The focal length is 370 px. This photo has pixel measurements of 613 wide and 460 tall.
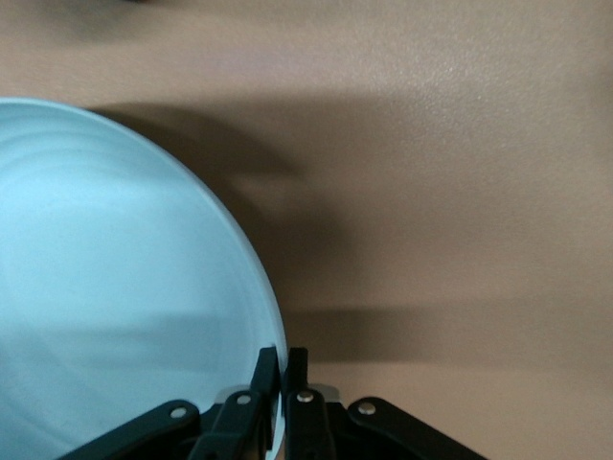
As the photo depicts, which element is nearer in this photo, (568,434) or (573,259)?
(573,259)

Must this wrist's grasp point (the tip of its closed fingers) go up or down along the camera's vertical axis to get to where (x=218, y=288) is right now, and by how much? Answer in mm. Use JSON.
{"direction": "up", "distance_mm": 34}

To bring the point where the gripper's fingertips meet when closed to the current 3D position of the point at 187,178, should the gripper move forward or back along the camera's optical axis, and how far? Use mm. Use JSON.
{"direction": "back", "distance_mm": 24}

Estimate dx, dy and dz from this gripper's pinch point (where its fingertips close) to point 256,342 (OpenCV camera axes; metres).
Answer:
(-0.013, -0.010, 0.002)

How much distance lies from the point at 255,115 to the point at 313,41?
3.5 centimetres

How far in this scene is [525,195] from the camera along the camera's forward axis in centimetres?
14.8

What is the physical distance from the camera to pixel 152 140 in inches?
6.20

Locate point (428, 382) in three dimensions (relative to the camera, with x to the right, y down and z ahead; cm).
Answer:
(5.8, 7.3, 17.8)

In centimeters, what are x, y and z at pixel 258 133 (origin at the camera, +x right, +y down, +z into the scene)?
(-2.1, -4.0, 15.1)

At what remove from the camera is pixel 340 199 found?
15.6 centimetres

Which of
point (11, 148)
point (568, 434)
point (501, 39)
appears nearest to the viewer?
point (501, 39)

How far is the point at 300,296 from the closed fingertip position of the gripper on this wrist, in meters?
0.031

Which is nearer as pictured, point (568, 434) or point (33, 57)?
point (33, 57)

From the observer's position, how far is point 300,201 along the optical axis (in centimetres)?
15.8

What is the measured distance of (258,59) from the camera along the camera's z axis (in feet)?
0.465

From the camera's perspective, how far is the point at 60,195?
0.162 meters

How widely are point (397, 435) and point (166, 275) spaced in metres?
0.118

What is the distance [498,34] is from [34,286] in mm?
227

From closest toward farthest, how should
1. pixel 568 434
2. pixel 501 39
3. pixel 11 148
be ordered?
pixel 501 39
pixel 11 148
pixel 568 434

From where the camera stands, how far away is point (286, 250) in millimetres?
166

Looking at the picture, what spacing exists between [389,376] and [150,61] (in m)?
0.174

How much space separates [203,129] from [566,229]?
154mm

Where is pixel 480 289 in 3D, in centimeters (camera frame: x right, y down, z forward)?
(7.5, 2.6, 16.1)

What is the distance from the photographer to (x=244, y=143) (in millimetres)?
153

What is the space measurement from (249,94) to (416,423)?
0.419 ft

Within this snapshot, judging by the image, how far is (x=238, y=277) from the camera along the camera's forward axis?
0.162 m

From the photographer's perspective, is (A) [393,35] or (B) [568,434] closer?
(A) [393,35]
